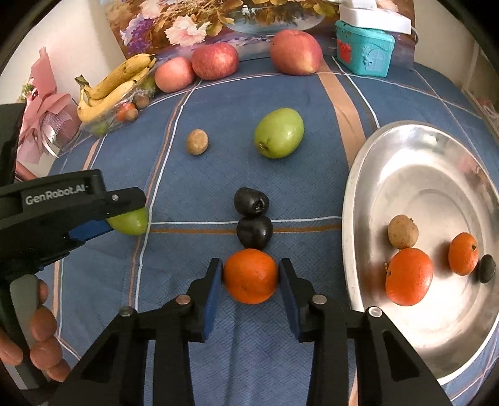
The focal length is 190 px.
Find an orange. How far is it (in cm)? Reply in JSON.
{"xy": [250, 272], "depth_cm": 10.5}
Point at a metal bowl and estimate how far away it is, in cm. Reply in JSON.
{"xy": [409, 184], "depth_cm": 12.4}
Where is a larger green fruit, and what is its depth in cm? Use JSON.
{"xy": [279, 131], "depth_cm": 13.8}
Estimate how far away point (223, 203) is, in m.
0.158
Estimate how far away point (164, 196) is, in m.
0.177
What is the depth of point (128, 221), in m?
0.133
